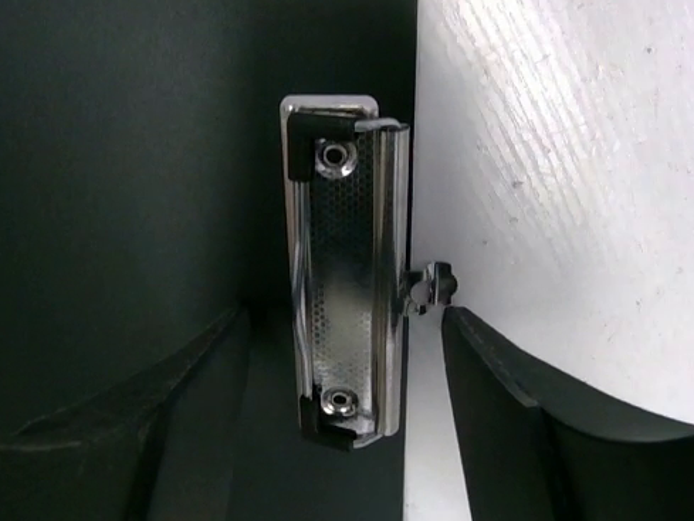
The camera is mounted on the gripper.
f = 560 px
[request] Estimate depth: point 298,117. Measure in millimetres.
[reply] 121 millimetres from the camera.
[request] Based on this photo, what's the distance between point 615,266 and point 379,402 (millimetres)?
[reply] approx 72 millimetres
[request] Is point 633,339 less than 60 millimetres from the camera? Write 1 for yes and 0 for no.
[reply] 0
[request] Calculate the distance from point 359,342 to point 298,117. Measure in millimetres.
[reply] It comes to 64 millimetres.
